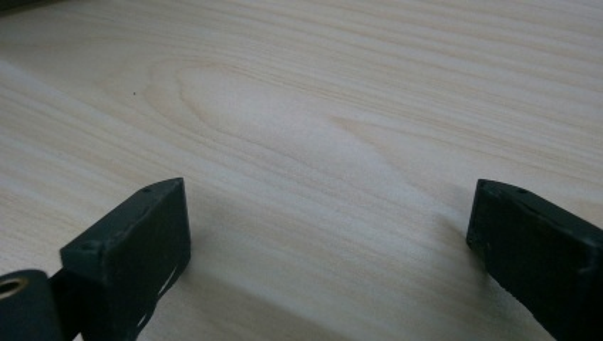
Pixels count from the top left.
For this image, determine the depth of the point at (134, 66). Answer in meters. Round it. Approximately 0.13m.
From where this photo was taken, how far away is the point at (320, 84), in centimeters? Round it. Approximately 13cm.
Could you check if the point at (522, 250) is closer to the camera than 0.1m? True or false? True.
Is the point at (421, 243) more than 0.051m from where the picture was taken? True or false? True.
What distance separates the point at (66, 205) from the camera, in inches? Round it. Approximately 4in.
